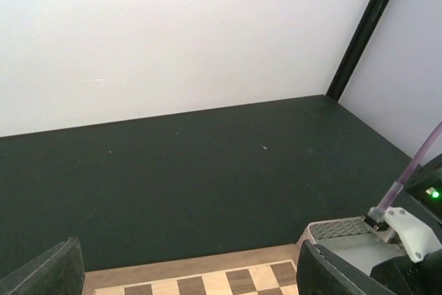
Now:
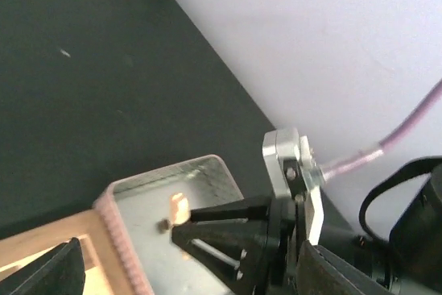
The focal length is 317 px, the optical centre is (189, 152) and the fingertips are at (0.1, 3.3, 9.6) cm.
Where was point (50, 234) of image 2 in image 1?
[266, 255]
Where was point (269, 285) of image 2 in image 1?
out of view
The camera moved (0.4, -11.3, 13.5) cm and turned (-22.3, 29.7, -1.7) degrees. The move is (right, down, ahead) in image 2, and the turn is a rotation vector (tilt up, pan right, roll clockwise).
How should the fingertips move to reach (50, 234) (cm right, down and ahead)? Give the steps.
Same point in image 1: (266, 255)
Lens distortion: small
Without the rotation = (266, 255) rotated by (22.3, -29.7, 1.7) degrees = (95, 126)
Parallax in y = 126 - 234 = -108 px
Pixels from centre = 126 - 152 = -26 px
Depth = (focal length * move down - pixels from centre * move ahead) / parallax = (317 * (-11.3) - (-26) * 13.5) / (-108) = (-3582.1 - (-351)) / (-108) = -3231.1 / (-108) = 29.9 cm
Right of the camera: about -13.3 cm
Down from the camera: about 7.9 cm
Offset = (right, down, depth) - fingertips = (-13.3, 7.9, 29.9) - (0.1, 3.3, 9.6) = (-13.4, 4.6, 20.3) cm
Between the fingers? no
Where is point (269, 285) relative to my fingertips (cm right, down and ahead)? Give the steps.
Same point in image 1: out of view, so can't triangulate
Depth: about 21.5 cm
Right of the camera = (x - centre x) * depth / focal length = (269 - 189) * 21.5 / 317 = 5.4 cm
Down from the camera = (y - centre y) * depth / focal length = (285 - 152) * 21.5 / 317 = 9.0 cm
Offset = (right, down, depth) - fingertips = (5.4, 9.0, 21.5) - (0.1, 3.3, 9.6) = (5.3, 5.7, 11.9) cm
Between the fingers? no
